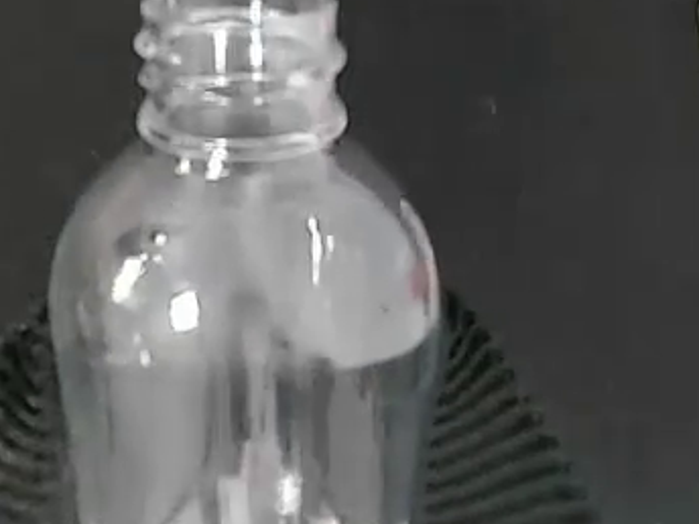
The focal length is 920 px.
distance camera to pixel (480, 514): 96 mm.
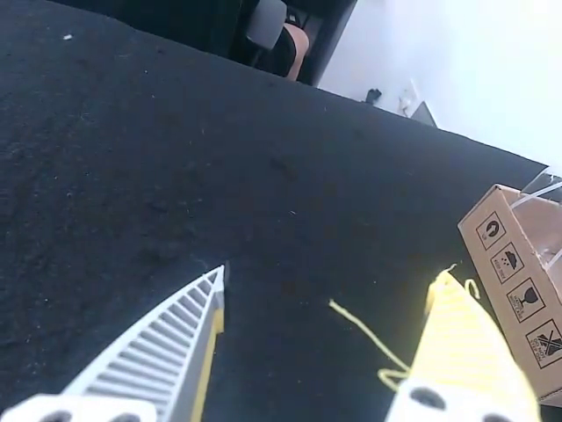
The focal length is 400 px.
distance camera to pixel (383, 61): 1559 mm.
